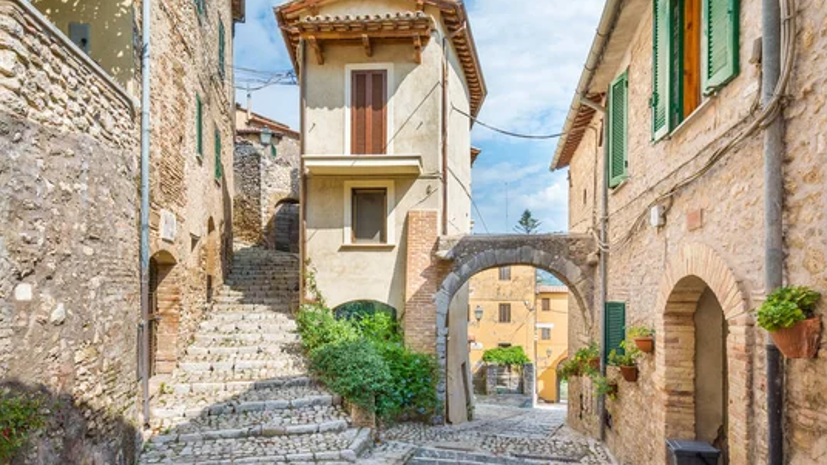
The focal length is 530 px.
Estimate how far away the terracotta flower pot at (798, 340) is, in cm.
334.2
